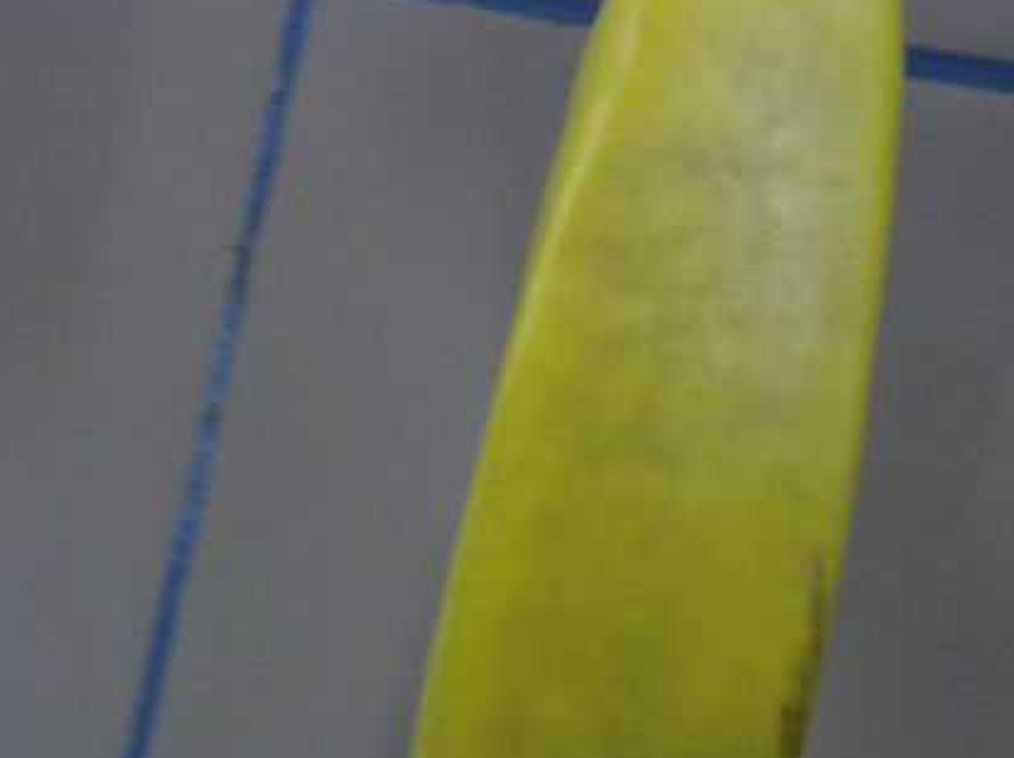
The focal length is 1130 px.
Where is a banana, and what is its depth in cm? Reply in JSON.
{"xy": [627, 666], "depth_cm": 11.0}
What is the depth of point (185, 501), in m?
0.443
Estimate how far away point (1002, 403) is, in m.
0.347
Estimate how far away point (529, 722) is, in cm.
11.1
